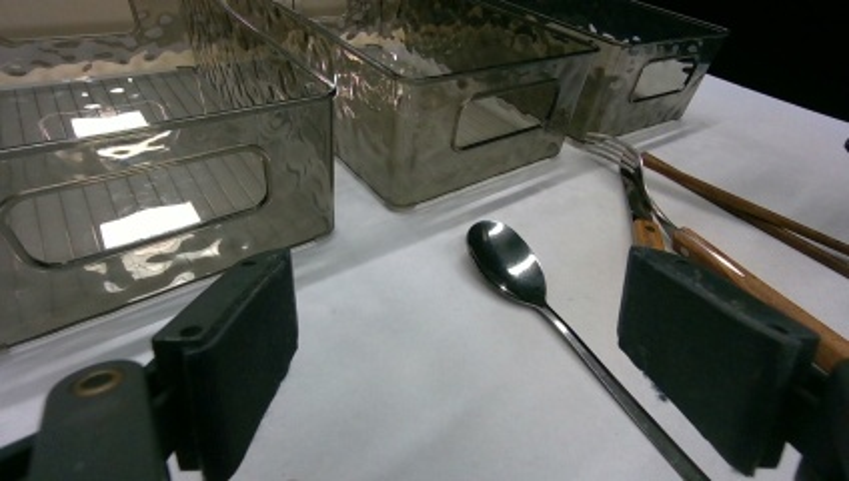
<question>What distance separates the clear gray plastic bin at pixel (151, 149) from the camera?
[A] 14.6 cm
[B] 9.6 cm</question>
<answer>A</answer>
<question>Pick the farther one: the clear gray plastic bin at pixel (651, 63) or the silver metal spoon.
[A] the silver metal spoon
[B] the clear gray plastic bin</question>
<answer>B</answer>
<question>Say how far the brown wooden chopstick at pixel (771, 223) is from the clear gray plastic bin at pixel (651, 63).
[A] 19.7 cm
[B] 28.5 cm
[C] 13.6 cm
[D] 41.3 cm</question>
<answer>C</answer>
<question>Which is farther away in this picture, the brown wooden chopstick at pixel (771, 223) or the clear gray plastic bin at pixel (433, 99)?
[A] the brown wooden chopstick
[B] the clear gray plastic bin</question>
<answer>A</answer>
